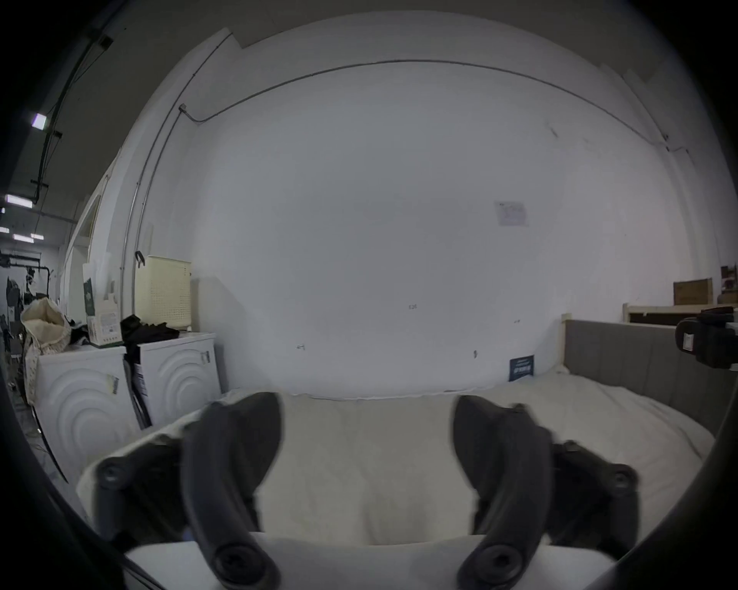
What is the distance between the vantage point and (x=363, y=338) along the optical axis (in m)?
1.169

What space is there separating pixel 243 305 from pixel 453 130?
184.4 centimetres

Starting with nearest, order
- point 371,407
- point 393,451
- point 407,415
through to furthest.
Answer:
point 393,451
point 407,415
point 371,407

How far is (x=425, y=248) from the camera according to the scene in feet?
3.769

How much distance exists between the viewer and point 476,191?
111.9cm

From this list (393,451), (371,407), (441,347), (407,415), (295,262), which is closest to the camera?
(393,451)

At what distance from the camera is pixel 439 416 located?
79.1cm

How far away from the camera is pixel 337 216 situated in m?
1.217

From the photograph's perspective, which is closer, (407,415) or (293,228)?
(407,415)

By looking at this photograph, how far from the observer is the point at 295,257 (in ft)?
4.075

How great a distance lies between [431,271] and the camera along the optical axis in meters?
1.140

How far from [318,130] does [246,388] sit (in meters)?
1.880

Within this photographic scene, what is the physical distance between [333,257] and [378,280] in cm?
28.9

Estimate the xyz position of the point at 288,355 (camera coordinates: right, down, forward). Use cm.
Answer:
(-48.4, 35.8, 122.2)

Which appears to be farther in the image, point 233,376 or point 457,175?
point 233,376

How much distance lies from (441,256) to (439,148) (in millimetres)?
737

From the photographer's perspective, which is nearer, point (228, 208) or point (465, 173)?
point (465, 173)

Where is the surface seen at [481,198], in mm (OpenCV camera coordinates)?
(667, -581, 1114)

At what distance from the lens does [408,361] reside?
1132 mm

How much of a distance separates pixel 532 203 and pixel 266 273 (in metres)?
1.752

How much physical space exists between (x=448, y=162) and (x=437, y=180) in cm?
16.5

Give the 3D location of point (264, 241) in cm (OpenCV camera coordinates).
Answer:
(-67.6, -35.4, 127.7)

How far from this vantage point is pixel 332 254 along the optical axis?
1213 mm
